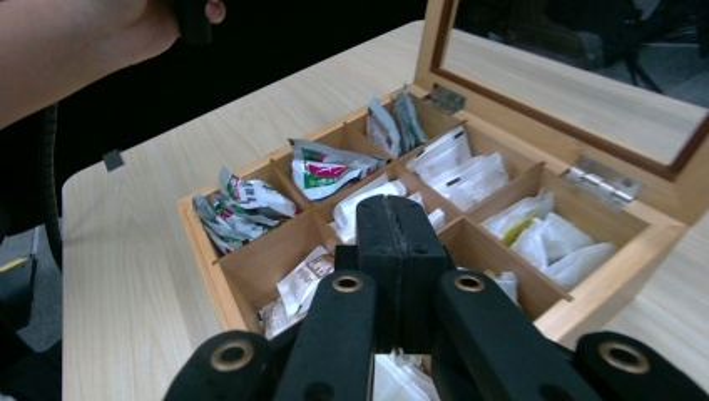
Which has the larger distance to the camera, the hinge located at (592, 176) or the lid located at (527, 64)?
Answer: the lid
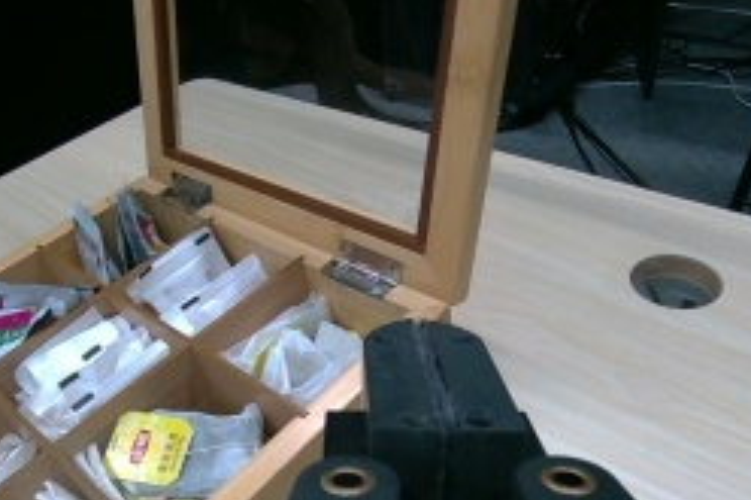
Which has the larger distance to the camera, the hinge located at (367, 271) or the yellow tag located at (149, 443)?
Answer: the hinge
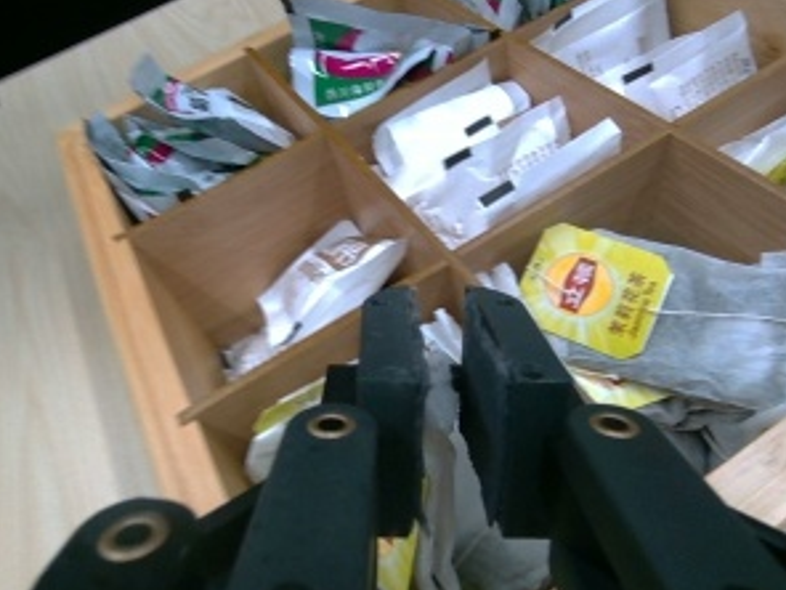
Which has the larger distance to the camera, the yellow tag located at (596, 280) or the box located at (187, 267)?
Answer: the box
